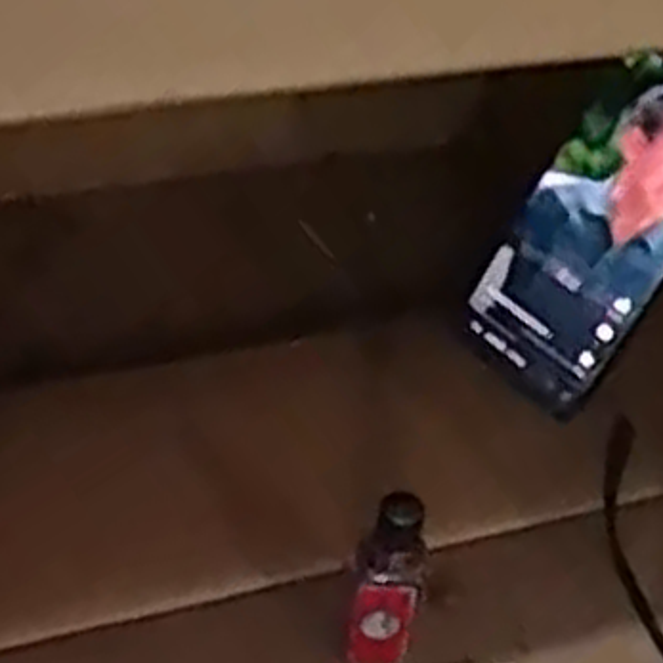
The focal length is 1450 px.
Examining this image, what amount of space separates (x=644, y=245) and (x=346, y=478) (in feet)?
0.567

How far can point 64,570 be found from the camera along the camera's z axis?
25.93 inches

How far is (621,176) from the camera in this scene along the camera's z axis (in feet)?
2.040

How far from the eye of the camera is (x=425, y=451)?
2.194 feet

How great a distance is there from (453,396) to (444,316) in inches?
1.50

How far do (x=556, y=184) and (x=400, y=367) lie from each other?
113 mm

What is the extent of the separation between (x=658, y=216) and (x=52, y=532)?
0.304m

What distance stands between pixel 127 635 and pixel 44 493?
0.111m

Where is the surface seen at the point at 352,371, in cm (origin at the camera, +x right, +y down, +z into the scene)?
(1.0, 1.9, 68.6)

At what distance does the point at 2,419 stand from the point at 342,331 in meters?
0.163

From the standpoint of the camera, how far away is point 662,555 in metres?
0.623

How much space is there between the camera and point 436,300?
683 mm

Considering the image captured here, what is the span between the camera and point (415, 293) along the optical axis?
686 millimetres

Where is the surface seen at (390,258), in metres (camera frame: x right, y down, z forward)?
(0.028, -0.034, 0.693)

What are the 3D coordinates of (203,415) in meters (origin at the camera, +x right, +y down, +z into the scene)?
(-0.060, 0.040, 0.681)

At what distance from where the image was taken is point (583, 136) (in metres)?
0.628

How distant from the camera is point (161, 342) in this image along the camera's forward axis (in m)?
0.688

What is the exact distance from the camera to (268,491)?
0.681 m
